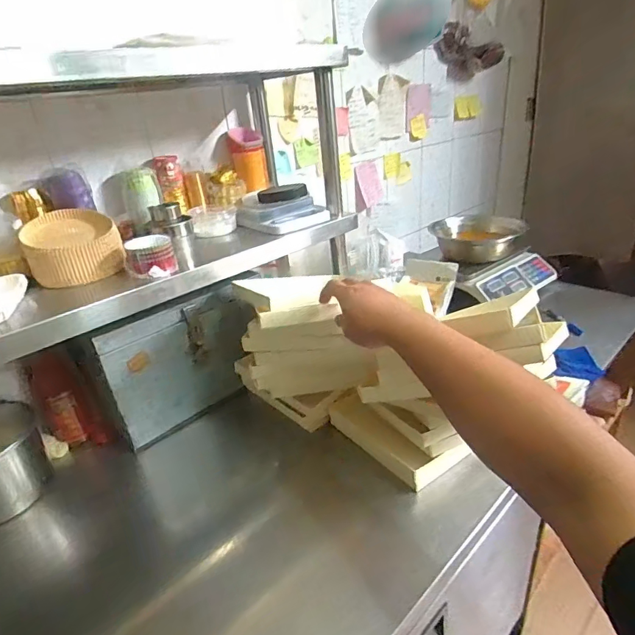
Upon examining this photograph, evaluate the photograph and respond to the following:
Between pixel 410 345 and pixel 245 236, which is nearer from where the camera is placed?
pixel 410 345

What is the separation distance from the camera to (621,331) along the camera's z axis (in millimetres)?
1124

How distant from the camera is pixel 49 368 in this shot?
32.60 inches

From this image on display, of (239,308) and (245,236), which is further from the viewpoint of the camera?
(245,236)

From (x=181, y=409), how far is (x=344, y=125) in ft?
3.055

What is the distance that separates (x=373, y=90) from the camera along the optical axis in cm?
132.9

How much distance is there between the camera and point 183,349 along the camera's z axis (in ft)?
2.767

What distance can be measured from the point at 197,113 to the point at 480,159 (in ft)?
4.239

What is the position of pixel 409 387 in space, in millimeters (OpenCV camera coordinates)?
(129, 99, 619)

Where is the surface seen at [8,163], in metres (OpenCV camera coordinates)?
(-0.544, -0.270, 0.797)

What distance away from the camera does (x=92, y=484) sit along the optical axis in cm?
86.1

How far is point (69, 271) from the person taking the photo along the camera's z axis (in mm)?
736

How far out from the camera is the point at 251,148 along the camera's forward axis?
106.3 centimetres

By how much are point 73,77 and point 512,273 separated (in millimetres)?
1135

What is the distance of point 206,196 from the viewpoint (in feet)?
3.359

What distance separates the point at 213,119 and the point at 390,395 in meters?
0.771

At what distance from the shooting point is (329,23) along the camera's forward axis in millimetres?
1168

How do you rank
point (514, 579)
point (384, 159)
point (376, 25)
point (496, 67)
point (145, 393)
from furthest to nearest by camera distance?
1. point (496, 67)
2. point (384, 159)
3. point (376, 25)
4. point (514, 579)
5. point (145, 393)

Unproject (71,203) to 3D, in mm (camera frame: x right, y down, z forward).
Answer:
(-457, -211, 837)

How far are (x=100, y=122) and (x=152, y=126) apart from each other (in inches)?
4.12

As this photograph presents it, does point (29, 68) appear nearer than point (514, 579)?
Yes

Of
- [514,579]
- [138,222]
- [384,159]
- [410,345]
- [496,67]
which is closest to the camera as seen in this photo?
[410,345]

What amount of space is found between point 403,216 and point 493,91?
26.46 inches
